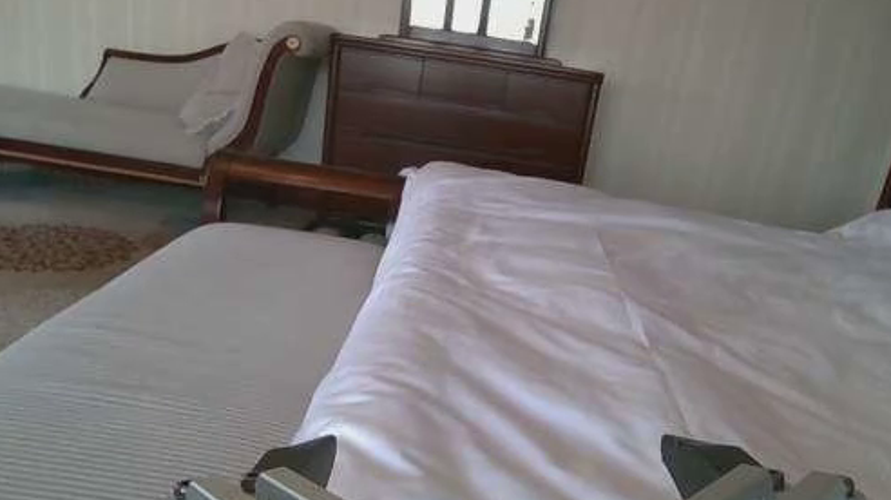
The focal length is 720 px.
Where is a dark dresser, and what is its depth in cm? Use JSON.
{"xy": [411, 104], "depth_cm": 302.3}
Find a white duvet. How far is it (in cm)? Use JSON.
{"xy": [544, 326], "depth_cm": 79.9}
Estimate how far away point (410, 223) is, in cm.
125.0
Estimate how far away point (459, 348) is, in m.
0.705
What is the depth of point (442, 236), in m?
1.115
